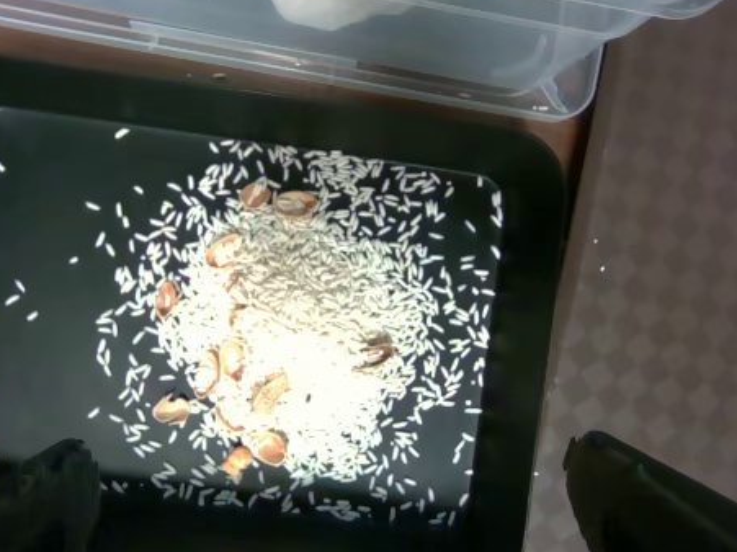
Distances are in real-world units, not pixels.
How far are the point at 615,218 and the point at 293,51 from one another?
170 mm

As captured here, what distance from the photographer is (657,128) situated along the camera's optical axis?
26.5 cm

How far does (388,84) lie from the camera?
246 millimetres

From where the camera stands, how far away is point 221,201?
238 millimetres

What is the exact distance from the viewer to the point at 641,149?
264 mm

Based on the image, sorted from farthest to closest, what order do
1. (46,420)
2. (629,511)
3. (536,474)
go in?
(536,474), (46,420), (629,511)

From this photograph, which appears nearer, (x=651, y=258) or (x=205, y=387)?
(x=205, y=387)

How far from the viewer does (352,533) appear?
0.239 meters

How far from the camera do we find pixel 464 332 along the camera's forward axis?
250 mm

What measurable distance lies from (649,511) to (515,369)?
0.570 ft

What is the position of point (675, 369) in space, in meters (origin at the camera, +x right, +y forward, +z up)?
(0.145, 0.262, -0.045)

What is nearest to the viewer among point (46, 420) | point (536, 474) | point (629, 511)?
point (629, 511)

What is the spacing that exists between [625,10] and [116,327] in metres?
0.226

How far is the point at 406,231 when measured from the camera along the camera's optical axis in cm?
24.8

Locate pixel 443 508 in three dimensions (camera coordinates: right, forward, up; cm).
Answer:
(3.4, 24.7, -10.7)

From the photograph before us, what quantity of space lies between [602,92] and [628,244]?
2.90 inches

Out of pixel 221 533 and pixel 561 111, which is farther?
pixel 561 111

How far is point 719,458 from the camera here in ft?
0.864

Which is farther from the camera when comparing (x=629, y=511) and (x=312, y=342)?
(x=312, y=342)

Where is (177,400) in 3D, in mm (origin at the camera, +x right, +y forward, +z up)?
(-86, 231, -56)

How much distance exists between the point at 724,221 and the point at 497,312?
12.1 cm

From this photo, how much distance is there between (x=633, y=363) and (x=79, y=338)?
257mm

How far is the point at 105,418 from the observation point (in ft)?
0.751
